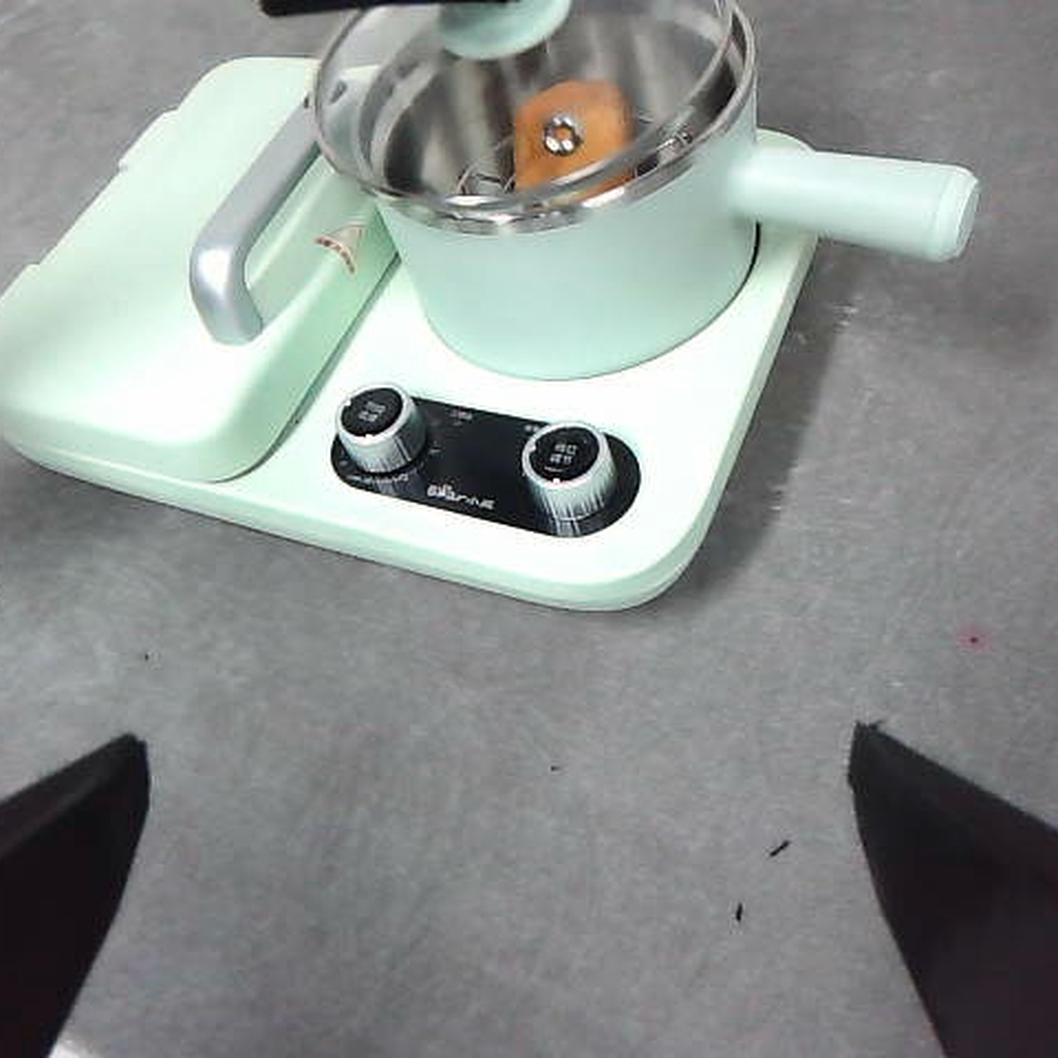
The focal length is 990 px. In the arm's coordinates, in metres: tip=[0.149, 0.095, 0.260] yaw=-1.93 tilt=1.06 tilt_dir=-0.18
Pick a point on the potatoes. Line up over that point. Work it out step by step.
Potatoes: pixel (574, 131)
Going straight down, the gripper lands: below the picture
Error right in the picture ≈ 0.000 m
Error up in the picture ≈ 0.284 m
Picture right, in the arm's axes = (cos(yaw), sin(yaw)) = (cos(-1.93), sin(-1.93)) = (-0.352, -0.936)
Picture up, in the arm's axes = (-sin(yaw), cos(yaw)) = (0.936, -0.352)
Move = error right · picture right + error up · picture up = 0.000 · (-0.352, -0.936) + 0.284 · (0.936, -0.352) = (0.266, -0.100) m
Target = tip + move = (0.149, 0.095) + (0.266, -0.100) = (0.415, -0.005) m
Length of the move = √(0.266² + (-0.100)²) = 0.284 m
Lined up to begin with (within 0.02 m)? 0.284 ≥ 0.02, so no
